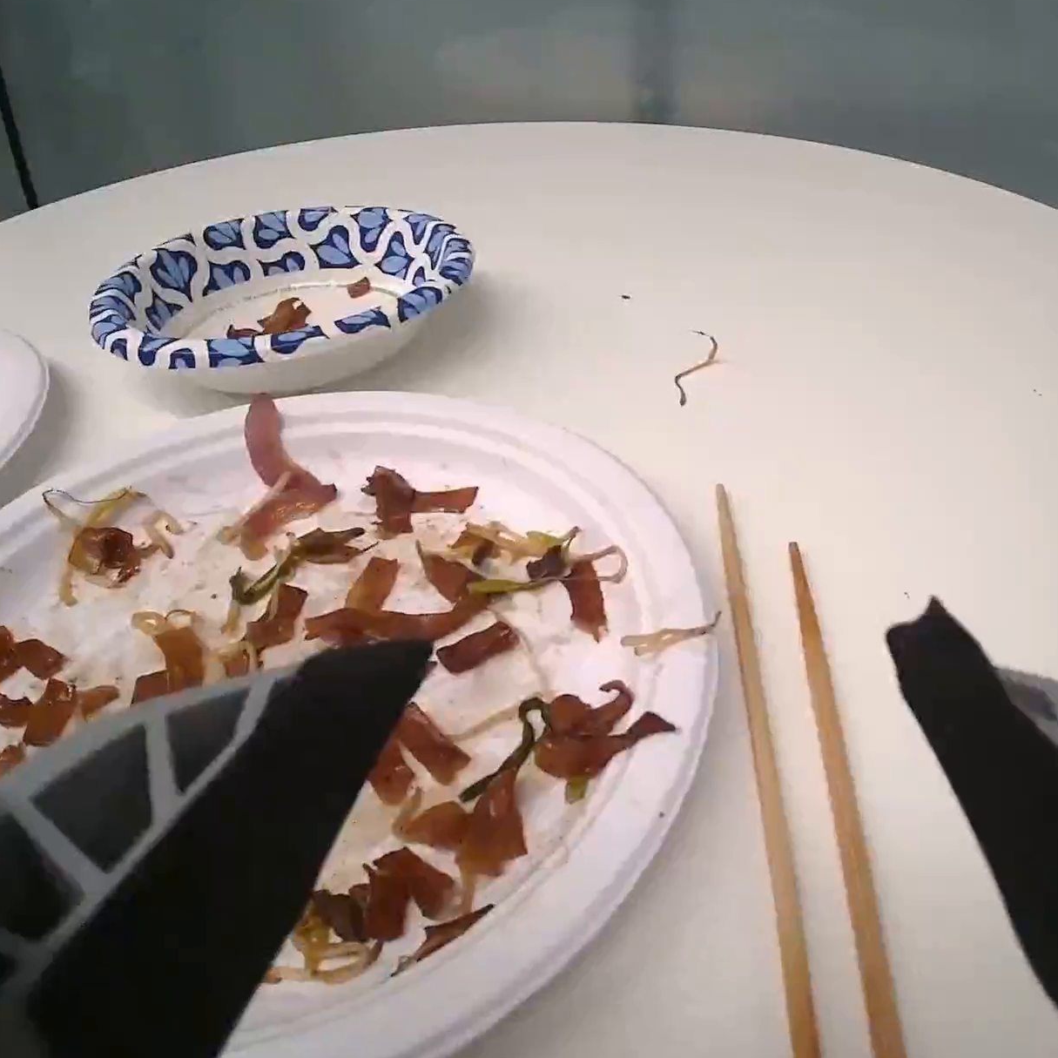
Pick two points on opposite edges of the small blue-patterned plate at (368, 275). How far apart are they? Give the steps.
Physical span ~ 16.8 cm
Opposite edges: (93, 337), (472, 265)
Span in the image = sqrt((472 - 93)**2 + (337 - 265)**2) = 386 px
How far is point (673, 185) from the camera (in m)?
0.641
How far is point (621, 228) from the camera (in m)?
0.562
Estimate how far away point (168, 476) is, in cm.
30.4
